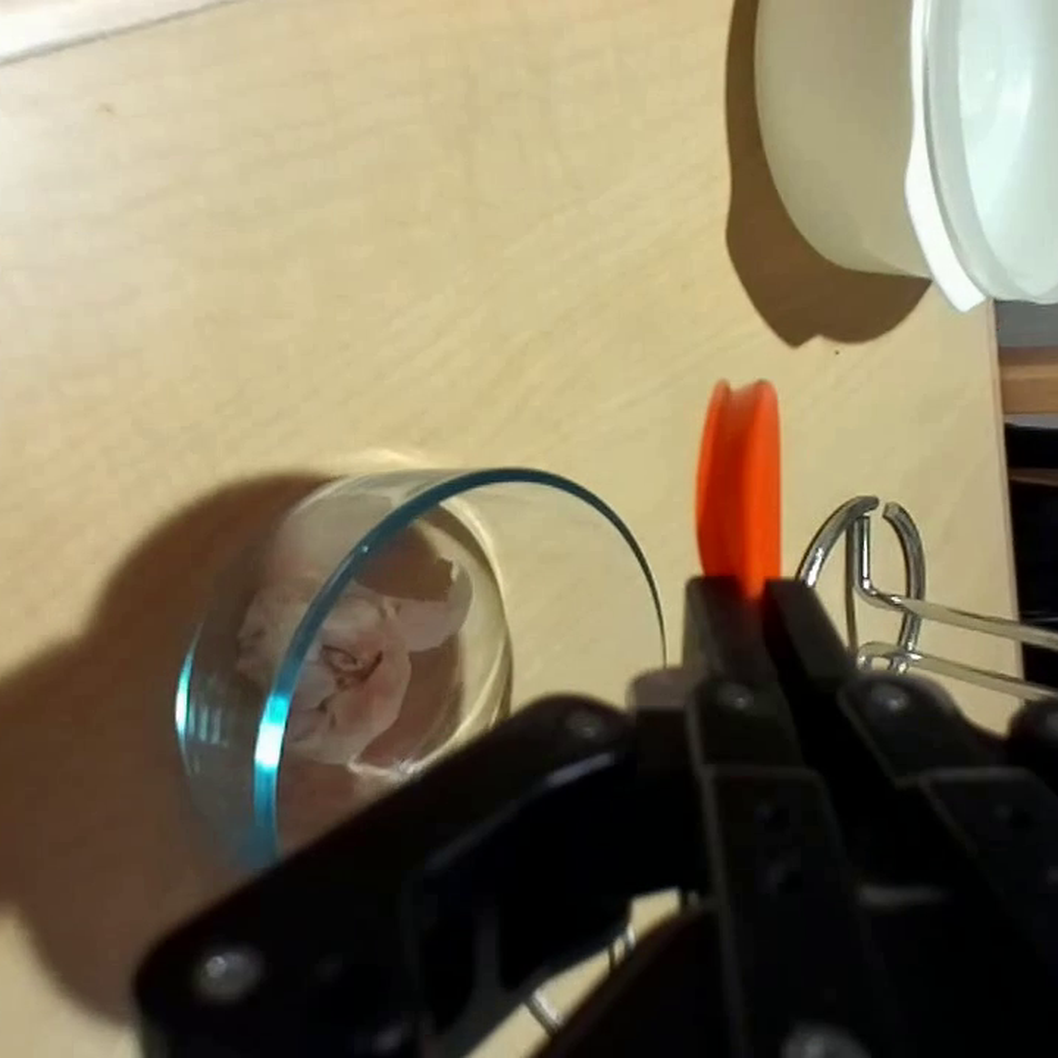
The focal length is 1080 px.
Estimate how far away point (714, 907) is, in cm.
8.6
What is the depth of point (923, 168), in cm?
41.4
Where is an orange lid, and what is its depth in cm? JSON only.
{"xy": [741, 465], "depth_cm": 17.0}
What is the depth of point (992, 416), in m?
0.69
